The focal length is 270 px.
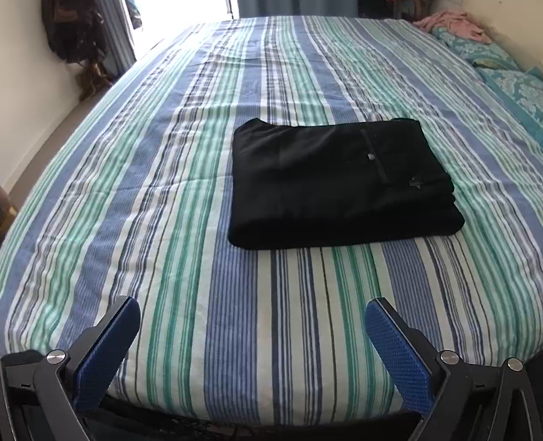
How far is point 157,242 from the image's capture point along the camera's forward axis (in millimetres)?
344

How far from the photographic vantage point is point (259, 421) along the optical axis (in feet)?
0.71

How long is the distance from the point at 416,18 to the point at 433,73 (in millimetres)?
1564

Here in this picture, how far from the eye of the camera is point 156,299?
11.38 inches

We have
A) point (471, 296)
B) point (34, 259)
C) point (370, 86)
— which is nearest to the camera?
point (471, 296)

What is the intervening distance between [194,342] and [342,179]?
265 mm

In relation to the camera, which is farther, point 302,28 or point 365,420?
point 302,28

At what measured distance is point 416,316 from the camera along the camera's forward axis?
0.26 m

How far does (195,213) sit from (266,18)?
4.789ft

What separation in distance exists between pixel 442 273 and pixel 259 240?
0.771 feet

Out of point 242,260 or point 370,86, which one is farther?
point 370,86

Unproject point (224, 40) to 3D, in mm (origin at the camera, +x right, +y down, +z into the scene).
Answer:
(-191, -792, 989)

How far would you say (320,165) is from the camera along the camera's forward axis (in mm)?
370

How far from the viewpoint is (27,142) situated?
1332 millimetres

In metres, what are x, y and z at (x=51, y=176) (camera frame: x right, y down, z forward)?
(-0.514, -0.106, 0.477)

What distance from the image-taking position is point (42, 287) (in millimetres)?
299

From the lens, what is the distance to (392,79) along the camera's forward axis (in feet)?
2.27

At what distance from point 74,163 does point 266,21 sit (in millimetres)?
1278

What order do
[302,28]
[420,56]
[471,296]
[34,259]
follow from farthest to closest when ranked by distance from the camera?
[302,28]
[420,56]
[34,259]
[471,296]

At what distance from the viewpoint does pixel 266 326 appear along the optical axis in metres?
0.26

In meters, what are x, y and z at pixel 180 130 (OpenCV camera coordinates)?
(-0.191, -0.193, 0.531)

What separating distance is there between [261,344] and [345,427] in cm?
14.1

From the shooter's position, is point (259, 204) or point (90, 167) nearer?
point (259, 204)
